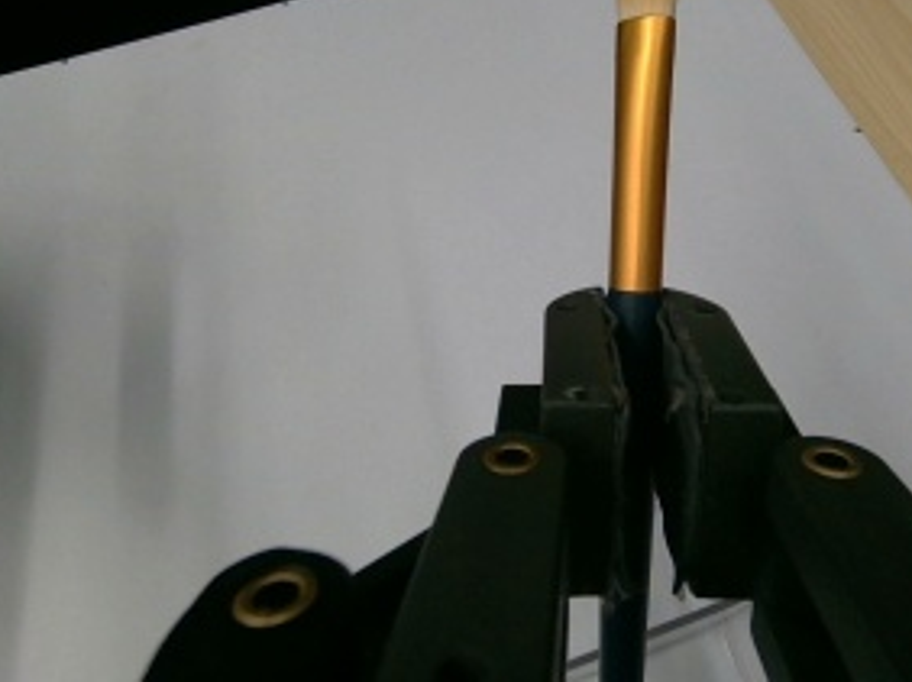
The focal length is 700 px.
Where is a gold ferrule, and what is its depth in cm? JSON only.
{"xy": [648, 30], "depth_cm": 8.9}
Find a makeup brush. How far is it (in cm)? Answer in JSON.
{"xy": [651, 72], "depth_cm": 9.0}
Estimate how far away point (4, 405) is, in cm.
29.1
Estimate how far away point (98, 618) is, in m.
0.249
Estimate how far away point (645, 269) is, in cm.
9.6
